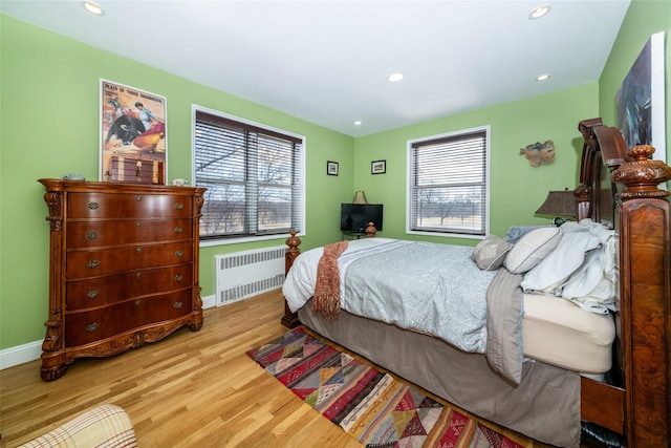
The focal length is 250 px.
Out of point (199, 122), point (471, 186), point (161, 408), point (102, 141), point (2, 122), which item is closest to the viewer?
point (161, 408)

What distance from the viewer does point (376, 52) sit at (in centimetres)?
225

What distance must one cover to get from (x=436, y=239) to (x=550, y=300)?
8.72 ft

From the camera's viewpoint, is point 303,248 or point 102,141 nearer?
point 102,141

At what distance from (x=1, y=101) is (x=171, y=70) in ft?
4.13

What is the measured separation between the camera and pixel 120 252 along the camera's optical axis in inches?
77.2

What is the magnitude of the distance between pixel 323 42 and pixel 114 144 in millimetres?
2068

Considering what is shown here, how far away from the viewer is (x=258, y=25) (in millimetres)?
1931

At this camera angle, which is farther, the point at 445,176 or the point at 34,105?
the point at 445,176

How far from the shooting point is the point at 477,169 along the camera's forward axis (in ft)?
11.6

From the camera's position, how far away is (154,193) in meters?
2.12

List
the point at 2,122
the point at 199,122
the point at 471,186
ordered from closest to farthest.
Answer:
the point at 2,122 < the point at 199,122 < the point at 471,186

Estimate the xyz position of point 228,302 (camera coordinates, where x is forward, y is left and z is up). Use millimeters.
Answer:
(3070, 1321, -966)

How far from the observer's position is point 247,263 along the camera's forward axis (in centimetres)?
327

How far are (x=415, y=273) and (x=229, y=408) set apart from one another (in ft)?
4.75

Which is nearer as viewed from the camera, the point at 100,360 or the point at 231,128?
the point at 100,360

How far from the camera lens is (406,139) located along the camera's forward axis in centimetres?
414

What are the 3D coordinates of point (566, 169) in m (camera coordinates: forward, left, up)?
(2.84, -2.63, 0.62)

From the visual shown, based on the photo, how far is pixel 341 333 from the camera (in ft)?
6.88

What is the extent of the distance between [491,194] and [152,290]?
3.99 metres

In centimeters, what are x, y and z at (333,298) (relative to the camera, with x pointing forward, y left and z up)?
(198, 1, -59)

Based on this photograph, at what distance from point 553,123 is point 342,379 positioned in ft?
11.6

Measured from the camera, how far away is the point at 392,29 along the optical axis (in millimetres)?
1964
